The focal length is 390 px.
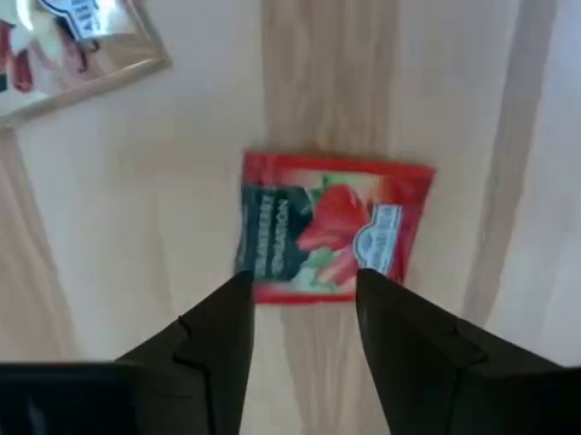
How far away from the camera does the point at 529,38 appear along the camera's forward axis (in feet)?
0.470

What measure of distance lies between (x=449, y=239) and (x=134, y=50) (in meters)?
0.145

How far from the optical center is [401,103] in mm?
147

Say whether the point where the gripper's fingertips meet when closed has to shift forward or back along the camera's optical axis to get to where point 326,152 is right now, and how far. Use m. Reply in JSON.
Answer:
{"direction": "forward", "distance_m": 0.041}

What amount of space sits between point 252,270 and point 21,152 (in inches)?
3.80

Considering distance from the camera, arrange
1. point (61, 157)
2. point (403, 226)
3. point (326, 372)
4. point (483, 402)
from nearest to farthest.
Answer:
point (483, 402) < point (61, 157) < point (403, 226) < point (326, 372)

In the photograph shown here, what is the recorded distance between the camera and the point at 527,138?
0.160 meters

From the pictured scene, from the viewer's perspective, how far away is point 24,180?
0.138 meters

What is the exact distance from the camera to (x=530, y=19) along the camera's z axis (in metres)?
0.141

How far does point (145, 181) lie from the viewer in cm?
14.5

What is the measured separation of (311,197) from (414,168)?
0.136 feet

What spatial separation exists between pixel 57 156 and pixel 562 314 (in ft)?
0.793

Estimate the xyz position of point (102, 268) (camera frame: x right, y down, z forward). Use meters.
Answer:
(-0.077, 0.021, 0.157)

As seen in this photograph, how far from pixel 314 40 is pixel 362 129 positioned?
3.6 cm

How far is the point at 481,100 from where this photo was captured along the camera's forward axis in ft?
0.494

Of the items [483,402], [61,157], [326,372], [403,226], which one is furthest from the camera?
[326,372]

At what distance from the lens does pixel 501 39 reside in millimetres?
142

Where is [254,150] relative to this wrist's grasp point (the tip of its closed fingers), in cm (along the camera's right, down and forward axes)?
(-1.8, -4.5, 3.6)

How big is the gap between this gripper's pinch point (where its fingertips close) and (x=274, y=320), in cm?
7.6

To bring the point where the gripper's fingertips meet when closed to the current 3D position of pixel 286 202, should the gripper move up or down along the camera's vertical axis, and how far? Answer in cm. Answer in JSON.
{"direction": "up", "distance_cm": 2.6}

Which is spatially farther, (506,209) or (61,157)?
(506,209)

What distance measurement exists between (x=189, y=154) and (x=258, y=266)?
0.178 ft

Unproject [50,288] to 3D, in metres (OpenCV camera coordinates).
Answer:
(-0.100, 0.029, 0.157)

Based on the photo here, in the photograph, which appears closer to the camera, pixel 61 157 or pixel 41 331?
pixel 61 157

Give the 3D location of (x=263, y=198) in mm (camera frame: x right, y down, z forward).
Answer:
(-11, -7, 153)

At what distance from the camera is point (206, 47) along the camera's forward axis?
0.130 m

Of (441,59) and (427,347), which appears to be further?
(441,59)
